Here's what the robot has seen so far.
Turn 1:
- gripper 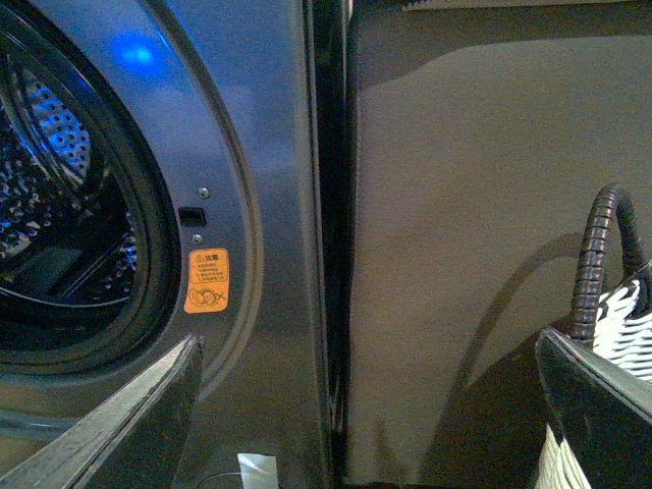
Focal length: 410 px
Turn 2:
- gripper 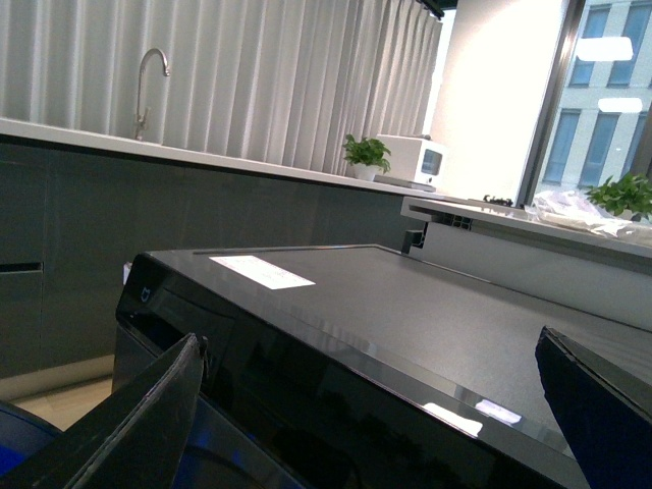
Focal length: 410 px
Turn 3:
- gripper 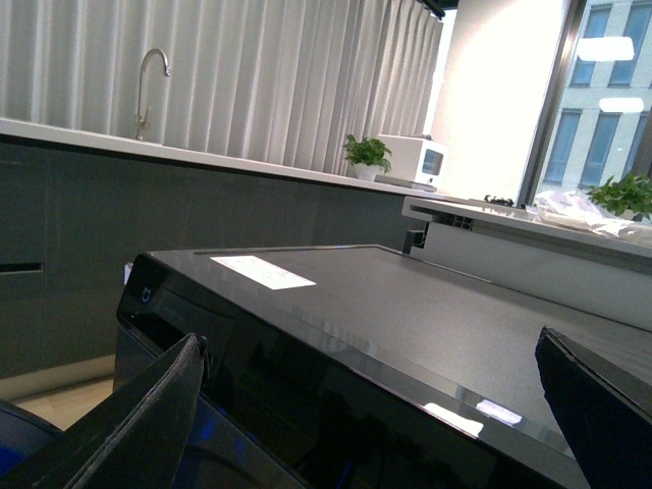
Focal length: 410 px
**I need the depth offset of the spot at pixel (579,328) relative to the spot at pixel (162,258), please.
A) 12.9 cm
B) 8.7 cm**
A)

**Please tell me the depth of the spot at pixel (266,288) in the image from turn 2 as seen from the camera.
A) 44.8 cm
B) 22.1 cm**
A)

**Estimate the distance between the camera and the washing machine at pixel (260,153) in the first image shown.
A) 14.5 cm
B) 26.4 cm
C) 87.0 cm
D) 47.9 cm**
B)

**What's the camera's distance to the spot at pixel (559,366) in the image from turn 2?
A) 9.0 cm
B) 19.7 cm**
A)

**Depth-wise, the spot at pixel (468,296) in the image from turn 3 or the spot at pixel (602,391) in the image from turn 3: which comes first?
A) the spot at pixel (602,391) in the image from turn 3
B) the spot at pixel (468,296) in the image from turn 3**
A)

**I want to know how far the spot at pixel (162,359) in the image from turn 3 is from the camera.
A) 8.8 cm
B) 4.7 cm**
A)

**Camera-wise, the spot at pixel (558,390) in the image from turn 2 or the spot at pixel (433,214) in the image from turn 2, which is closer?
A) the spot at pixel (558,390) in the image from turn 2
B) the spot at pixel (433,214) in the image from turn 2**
A)

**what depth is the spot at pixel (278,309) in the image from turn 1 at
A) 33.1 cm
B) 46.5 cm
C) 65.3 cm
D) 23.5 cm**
A)

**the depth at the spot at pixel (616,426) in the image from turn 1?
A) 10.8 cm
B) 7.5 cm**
B)

